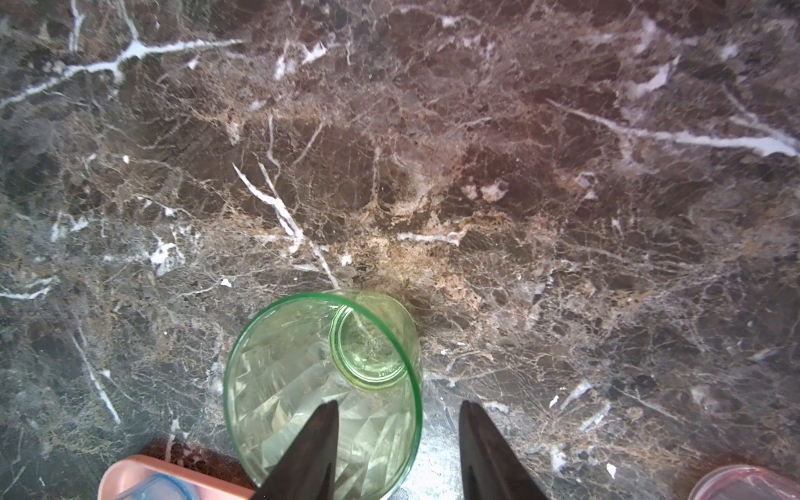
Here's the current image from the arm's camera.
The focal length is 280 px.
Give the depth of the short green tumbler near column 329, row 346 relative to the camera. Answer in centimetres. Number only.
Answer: 20.6
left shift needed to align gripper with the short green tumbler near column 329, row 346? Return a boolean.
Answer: True
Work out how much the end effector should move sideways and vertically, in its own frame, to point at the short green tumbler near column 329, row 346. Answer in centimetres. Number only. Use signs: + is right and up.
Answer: (-4.7, -5.8)
